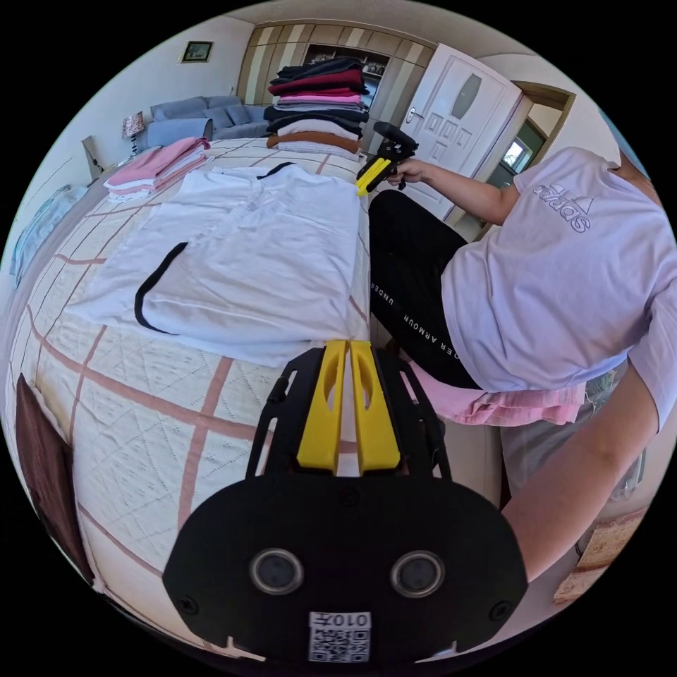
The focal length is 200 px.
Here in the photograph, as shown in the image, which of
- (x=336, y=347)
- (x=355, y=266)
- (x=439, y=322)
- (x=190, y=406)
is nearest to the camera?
(x=336, y=347)

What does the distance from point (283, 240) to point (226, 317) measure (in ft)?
0.538

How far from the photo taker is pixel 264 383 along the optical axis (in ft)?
0.610

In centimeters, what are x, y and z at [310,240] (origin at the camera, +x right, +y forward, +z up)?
(-5.0, 29.7, 17.0)

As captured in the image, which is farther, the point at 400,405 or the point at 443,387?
the point at 443,387

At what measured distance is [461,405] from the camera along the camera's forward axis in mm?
525

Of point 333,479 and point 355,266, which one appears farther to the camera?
point 355,266

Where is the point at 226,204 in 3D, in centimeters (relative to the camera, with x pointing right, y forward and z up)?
(-23.4, 30.0, 28.5)

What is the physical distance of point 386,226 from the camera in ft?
1.896

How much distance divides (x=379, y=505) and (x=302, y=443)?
35mm

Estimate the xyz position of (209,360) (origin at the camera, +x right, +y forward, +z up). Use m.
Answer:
(-0.136, 0.177, -0.016)

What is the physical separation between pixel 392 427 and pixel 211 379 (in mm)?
178

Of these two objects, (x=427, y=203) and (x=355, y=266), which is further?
(x=427, y=203)

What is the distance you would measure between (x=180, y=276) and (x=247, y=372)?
0.163m

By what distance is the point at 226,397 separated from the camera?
168 mm

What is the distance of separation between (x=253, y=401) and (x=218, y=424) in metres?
0.040

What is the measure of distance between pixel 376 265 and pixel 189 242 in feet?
1.552

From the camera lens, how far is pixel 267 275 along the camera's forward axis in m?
0.238

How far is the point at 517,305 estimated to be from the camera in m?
0.260

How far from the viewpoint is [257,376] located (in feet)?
0.611

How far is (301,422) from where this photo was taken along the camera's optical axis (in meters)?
0.074

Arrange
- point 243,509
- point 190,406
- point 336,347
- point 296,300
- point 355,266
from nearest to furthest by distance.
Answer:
point 243,509, point 336,347, point 190,406, point 296,300, point 355,266

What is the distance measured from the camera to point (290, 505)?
0.142ft
